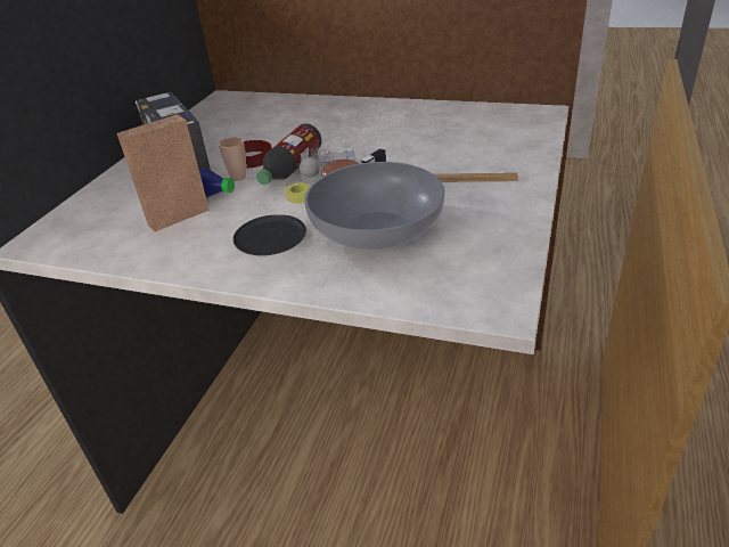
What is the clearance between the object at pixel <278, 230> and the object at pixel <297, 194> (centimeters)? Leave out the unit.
6.0
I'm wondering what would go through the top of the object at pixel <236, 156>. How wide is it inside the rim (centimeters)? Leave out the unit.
4.8
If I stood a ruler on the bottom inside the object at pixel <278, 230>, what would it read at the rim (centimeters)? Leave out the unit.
0.7
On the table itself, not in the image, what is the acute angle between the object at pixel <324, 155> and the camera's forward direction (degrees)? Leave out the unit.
86
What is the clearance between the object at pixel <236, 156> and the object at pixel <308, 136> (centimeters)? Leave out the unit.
4.0
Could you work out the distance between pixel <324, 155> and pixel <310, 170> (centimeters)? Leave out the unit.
7.2
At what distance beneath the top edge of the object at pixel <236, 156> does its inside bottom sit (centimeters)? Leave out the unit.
8.1
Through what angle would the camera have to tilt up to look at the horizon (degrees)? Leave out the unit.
36
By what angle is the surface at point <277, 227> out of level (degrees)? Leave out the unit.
0
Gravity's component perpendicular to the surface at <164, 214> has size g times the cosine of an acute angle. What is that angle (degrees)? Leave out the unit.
90
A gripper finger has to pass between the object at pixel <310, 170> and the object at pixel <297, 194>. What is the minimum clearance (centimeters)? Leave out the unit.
4.2
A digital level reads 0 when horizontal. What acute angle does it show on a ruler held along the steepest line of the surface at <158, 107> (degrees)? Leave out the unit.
0
